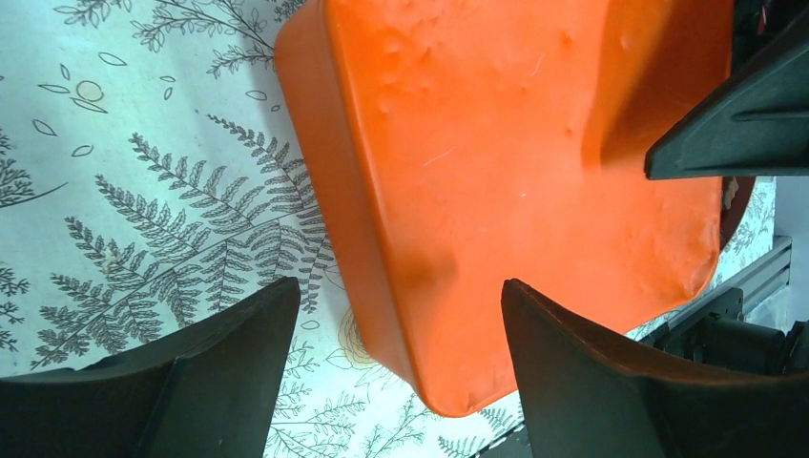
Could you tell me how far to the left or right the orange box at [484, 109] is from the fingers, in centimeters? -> That's 3.1 cm right.
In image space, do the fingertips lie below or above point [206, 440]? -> The fingertips appear above point [206, 440] in the image.
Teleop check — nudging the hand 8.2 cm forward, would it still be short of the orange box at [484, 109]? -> No
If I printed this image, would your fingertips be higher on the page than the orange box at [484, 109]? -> No.
